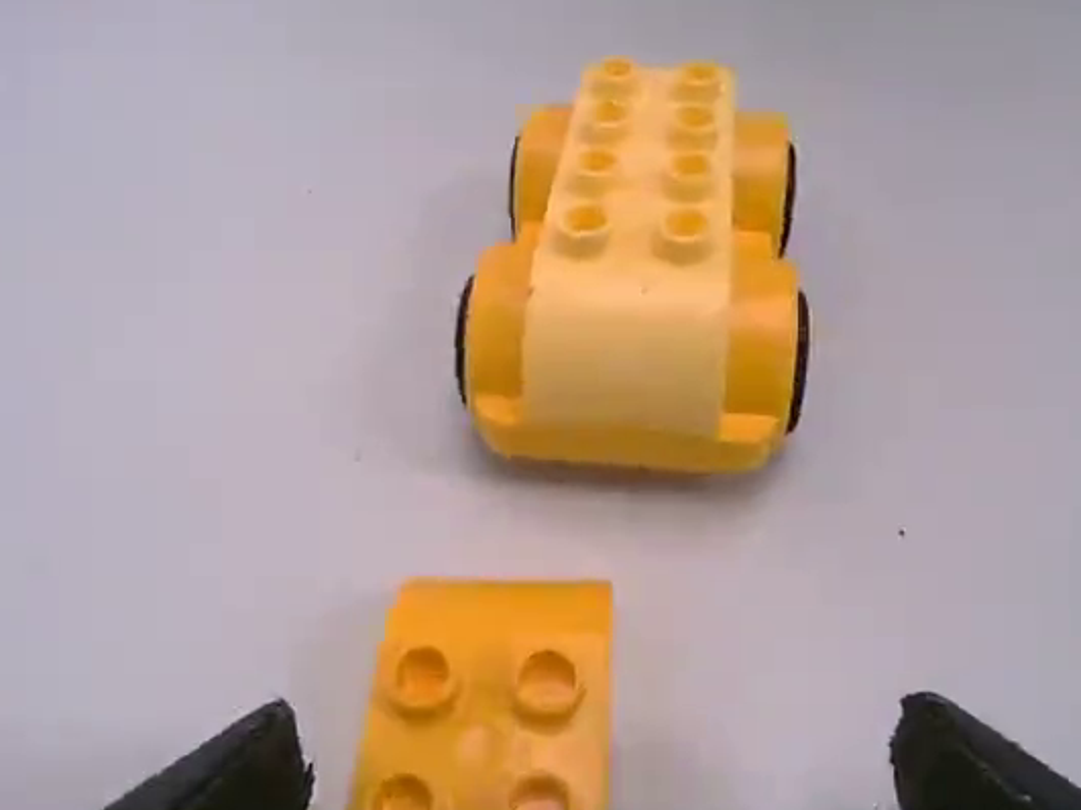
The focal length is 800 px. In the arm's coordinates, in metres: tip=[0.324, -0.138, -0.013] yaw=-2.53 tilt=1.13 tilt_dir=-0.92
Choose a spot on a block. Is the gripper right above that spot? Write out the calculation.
Block: at (473, 751)
Where the gripper would land: (604, 754)
Gap right in the picture ≈ -0.017 m
Gap up in the picture ≈ 0.001 m
Picture right, in the arm's axes = (cos(yaw), sin(yaw)) = (cos(-2.53), sin(-2.53)) = (-0.819, -0.574)
Picture up, in the arm's axes = (-sin(yaw), cos(yaw)) = (0.574, -0.819)
Move = gap right · picture right + gap up · picture up = -0.017 · (-0.819, -0.574) + 0.001 · (0.574, -0.819) = (0.014, 0.009) m
Target = tip + move = (0.324, -0.138) + (0.014, 0.009) = (0.338, -0.129) m
Distance to move = √(0.014² + 0.009²) = 0.017 m
Lined up (within 0.02 m)? 0.017 < 0.02, so yes
